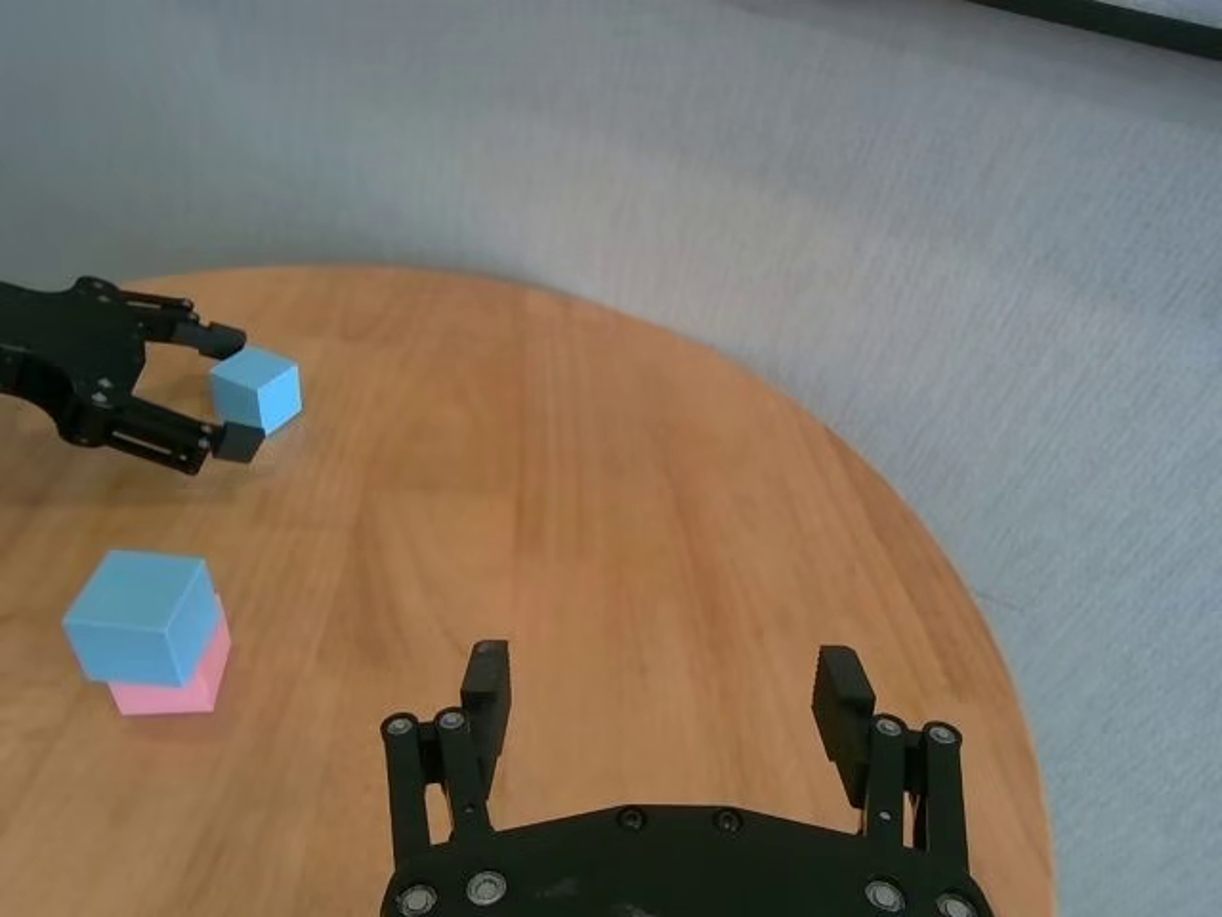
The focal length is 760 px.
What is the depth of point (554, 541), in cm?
36.6
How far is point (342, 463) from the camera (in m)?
0.38
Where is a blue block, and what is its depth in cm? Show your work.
Pixel: (142, 621)
Endpoints: (136, 683), (146, 553)
Apparent span = sqrt((146 - 136)^2 + (683 - 553)^2) = 130 px
Real span: about 4.1 cm
Distance from the camera = focal length * real span / apparent span = 760 * 4.1 / 130 = 24.0 cm
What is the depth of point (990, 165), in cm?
41.8
